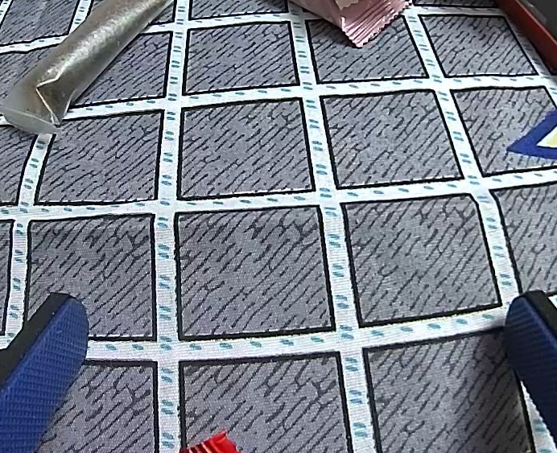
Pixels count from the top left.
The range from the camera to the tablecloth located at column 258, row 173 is 5.1 in.
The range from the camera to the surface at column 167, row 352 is 4.3 in.
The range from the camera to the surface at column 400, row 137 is 5.2 in.
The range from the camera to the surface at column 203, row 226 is 4.9 in.
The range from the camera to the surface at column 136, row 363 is 4.2 in.
